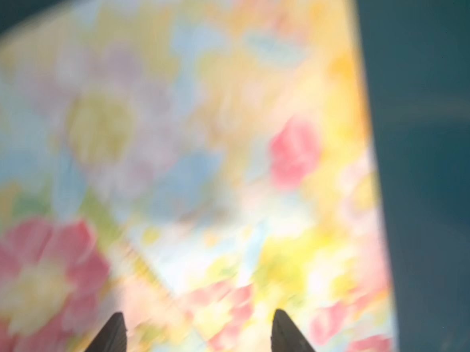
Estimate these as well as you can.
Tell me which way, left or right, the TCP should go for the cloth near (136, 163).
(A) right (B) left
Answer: B
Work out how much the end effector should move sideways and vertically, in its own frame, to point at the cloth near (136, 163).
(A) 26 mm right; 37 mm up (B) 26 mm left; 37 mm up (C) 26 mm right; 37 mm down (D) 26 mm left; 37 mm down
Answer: B
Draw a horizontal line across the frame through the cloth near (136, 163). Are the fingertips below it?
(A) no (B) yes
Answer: B
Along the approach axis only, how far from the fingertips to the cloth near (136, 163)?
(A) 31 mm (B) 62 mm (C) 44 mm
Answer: A
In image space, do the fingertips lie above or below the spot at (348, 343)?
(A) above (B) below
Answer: A
